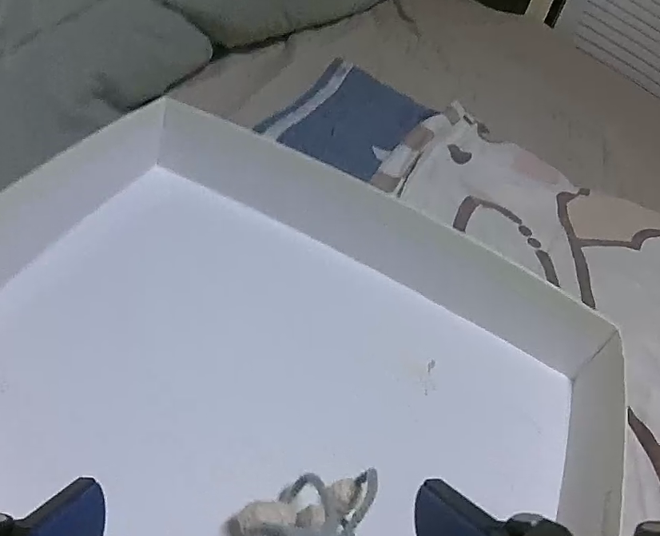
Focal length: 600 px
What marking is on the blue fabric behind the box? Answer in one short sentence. The blue fabric has a pale stripe near one edge.
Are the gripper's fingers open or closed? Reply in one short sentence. The gripper is open, with its two fingers spread apart.
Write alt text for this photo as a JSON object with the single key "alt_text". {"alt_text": "A robot gripper over a shallow white box holding a small beige and grey item, with cushions and fabrics around the box."}
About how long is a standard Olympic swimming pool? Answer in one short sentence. A standard Olympic swimming pool is 50 metres long.
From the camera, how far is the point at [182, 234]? About 33.0 cm
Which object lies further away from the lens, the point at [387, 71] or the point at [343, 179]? The point at [387, 71]
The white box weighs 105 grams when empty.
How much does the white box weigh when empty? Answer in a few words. 105 grams
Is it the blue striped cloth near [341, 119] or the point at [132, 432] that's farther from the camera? The blue striped cloth near [341, 119]
